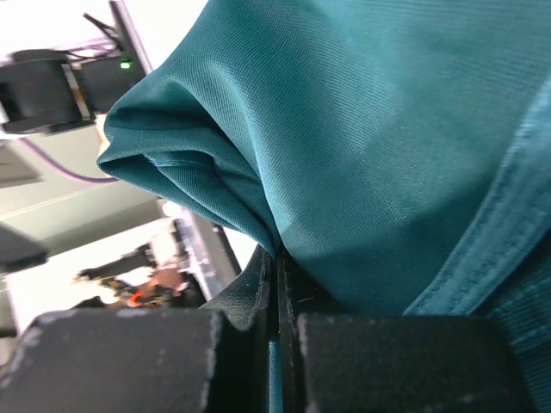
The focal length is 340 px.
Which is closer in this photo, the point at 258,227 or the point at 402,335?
the point at 402,335

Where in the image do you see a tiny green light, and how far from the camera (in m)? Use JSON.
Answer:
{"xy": [126, 64], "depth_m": 0.422}

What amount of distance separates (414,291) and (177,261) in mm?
1089

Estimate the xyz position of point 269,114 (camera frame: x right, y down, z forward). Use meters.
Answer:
(-0.001, -0.026, 0.096)

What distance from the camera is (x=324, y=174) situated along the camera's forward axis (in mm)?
97

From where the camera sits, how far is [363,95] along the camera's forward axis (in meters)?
0.083

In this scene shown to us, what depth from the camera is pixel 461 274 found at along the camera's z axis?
7.3 centimetres

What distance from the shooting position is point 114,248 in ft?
6.958

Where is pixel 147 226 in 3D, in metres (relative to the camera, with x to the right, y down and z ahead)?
(-0.818, 0.141, 2.194)

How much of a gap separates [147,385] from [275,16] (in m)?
0.089

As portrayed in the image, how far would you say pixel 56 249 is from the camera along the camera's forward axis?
203.0cm

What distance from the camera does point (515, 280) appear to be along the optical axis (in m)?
0.065

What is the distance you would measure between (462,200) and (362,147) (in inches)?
1.09

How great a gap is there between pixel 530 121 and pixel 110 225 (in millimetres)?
2298

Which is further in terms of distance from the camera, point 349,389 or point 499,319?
point 499,319

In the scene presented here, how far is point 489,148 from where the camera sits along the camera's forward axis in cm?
6.4

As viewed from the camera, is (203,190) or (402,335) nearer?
(402,335)

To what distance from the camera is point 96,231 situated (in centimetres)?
207.2
